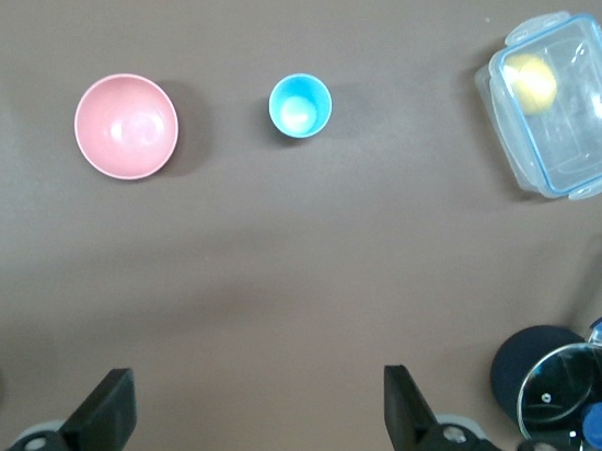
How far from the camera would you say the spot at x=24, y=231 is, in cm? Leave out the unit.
60.2

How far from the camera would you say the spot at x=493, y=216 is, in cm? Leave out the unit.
62.2

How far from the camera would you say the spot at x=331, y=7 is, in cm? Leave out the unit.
57.9

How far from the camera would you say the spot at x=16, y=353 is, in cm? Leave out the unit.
62.4

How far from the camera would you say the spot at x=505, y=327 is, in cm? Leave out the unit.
64.3

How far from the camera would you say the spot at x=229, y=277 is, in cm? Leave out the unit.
62.0

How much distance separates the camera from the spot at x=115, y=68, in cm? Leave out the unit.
57.9

